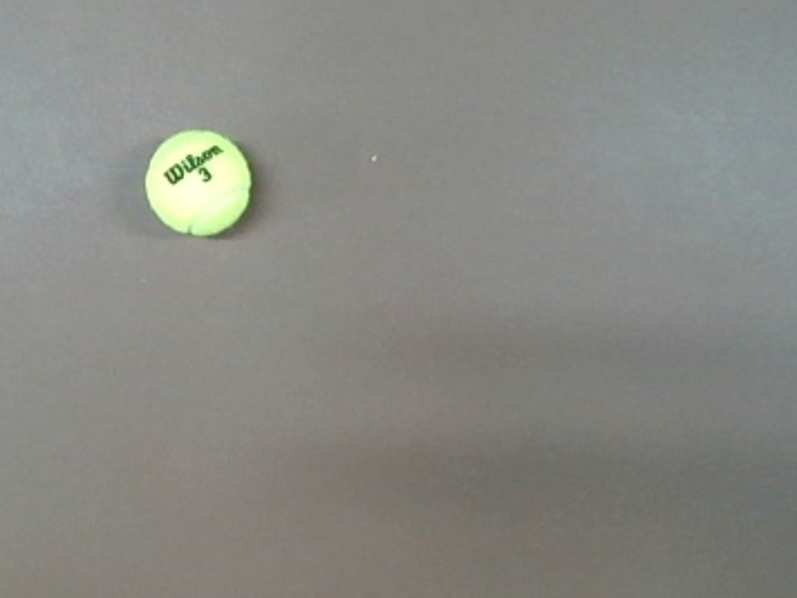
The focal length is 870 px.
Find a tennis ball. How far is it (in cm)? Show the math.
Location: (198, 180)
Edge pixels: (146, 182), (249, 182)
Apparent size = 249 - 146 = 103 px
True size ≈ 6.6 cm
Distance = focal length × true size / apparent size = 870 × 6.6 / 103 = 55.7 cm
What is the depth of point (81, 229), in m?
0.613
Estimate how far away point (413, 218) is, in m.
0.615
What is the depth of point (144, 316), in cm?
62.2
